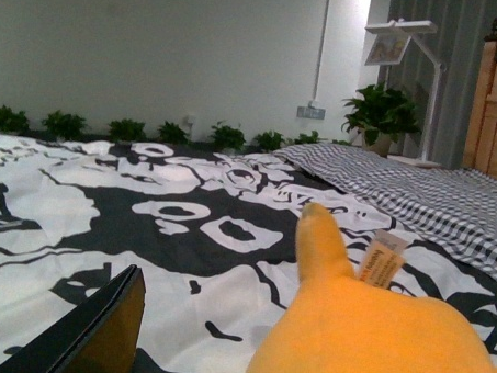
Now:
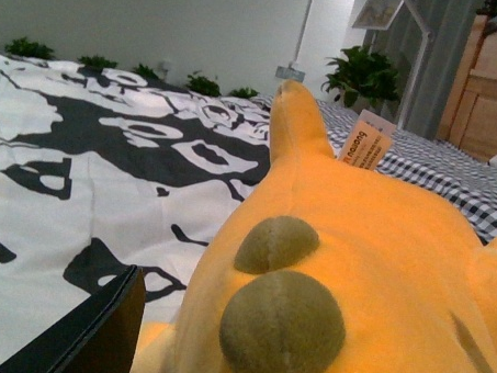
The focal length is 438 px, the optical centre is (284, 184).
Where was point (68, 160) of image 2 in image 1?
[108, 265]
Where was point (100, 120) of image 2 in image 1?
[133, 207]
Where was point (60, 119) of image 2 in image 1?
[98, 213]
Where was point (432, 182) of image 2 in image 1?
[456, 231]
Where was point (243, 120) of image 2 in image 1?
[266, 181]
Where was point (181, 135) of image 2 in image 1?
[209, 212]
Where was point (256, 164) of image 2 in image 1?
[281, 235]
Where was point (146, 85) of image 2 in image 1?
[173, 154]
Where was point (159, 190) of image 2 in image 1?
[192, 284]
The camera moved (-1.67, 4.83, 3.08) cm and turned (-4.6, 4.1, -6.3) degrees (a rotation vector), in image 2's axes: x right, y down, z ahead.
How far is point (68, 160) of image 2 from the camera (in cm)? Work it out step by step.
In image 1: (108, 265)
Lens distortion: small
With the camera's turn undone = (108, 265) rotated by (4.6, -4.1, 6.3) degrees = (66, 209)
Parallax in y = 209 - 160 = 49 px
Pixels from centre = 209 - 184 = 25 px
Depth = (focal length × move down - pixels from centre × move ahead) / parallax = (438 × 4.83 - 25 × 3.08) / 49 = (2115.54 - 77) / 49 = 2038.54 / 49 = 41.6 cm
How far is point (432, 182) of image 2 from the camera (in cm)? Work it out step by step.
In image 1: (456, 231)
Lens distortion: small
With the camera's turn undone = (456, 231) rotated by (4.6, -4.1, 6.3) degrees = (416, 211)
Parallax in y = 211 - 182 = 29 px
Pixels from centre = 211 - 184 = 27 px
Depth = (focal length × move down - pixels from centre × move ahead) / parallax = (438 × 4.83 - 27 × 3.08) / 29 = (2115.54 - 83.16) / 29 = 2032.38 / 29 = 70.1 cm
